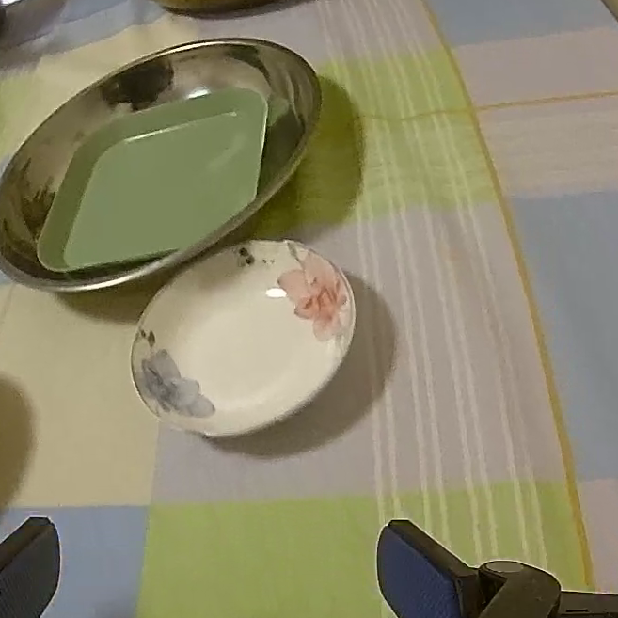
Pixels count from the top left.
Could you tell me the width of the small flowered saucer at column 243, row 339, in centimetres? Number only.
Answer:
10.4
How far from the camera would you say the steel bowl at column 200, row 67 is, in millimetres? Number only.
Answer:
429
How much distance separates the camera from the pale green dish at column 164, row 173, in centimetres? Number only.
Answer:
41.7
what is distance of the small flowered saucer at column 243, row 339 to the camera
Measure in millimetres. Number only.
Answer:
326
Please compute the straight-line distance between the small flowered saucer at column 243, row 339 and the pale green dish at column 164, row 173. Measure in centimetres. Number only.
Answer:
14.5
